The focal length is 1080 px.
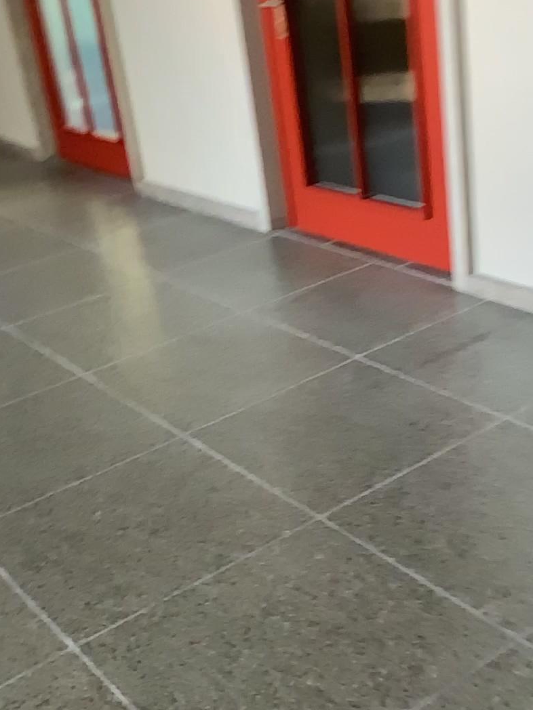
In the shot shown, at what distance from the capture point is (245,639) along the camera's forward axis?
230cm

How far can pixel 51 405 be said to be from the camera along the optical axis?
3.52m

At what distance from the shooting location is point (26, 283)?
184 inches

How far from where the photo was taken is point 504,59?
3484 mm

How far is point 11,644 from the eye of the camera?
7.90 ft

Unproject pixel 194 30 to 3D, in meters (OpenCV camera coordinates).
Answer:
(-0.33, -1.48, 4.94)

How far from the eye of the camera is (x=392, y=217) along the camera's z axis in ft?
14.0

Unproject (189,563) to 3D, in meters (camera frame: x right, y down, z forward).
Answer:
(-0.18, 0.50, 2.59)

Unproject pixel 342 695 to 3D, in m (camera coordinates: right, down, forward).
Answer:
(0.15, 0.67, 2.10)

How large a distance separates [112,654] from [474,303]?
6.59ft

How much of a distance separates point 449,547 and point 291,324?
1.53m

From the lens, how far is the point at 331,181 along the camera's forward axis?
4558 mm

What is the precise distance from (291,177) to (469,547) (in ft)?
8.59

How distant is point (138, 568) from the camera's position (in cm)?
260

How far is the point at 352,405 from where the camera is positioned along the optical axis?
3.21 metres
